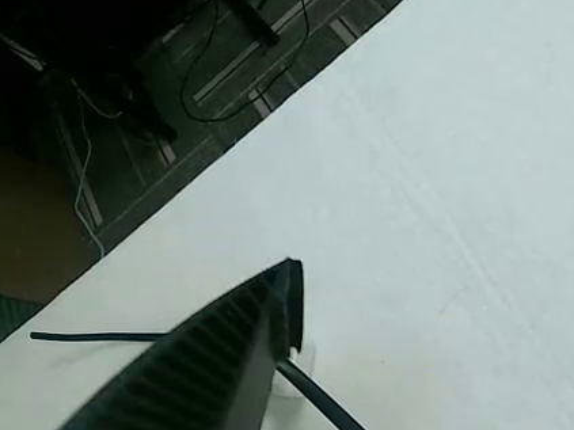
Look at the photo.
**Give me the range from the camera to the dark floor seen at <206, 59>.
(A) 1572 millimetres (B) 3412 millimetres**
(A) 1572 millimetres

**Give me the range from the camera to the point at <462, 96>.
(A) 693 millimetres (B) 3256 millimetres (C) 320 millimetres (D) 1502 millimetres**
(C) 320 millimetres

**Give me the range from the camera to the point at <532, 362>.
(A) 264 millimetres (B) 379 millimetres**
(A) 264 millimetres

